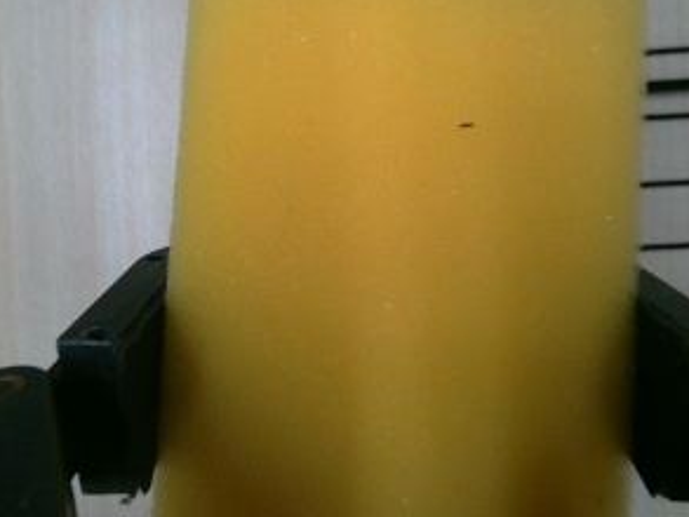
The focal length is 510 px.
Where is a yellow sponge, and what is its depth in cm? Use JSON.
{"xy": [407, 245], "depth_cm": 6.2}
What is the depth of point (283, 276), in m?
0.062
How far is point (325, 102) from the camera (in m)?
0.062
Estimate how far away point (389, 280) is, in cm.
6.2
